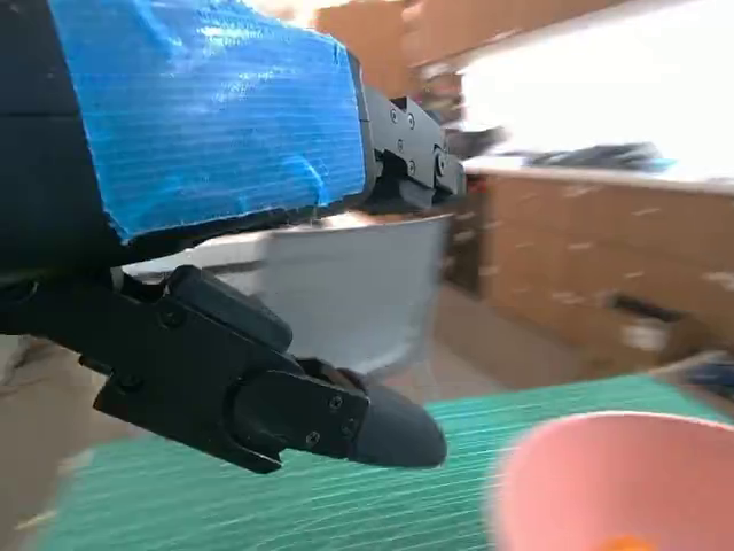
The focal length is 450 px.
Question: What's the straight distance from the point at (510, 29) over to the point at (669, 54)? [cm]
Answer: 86.5 centimeters.

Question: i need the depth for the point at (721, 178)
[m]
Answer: 1.582 meters.

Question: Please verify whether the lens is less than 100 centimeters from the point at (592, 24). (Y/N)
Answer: N.

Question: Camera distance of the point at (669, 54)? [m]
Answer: 1.791 meters.

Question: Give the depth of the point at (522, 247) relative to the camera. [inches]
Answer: 94.2 inches.

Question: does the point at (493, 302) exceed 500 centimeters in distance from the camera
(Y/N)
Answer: N.

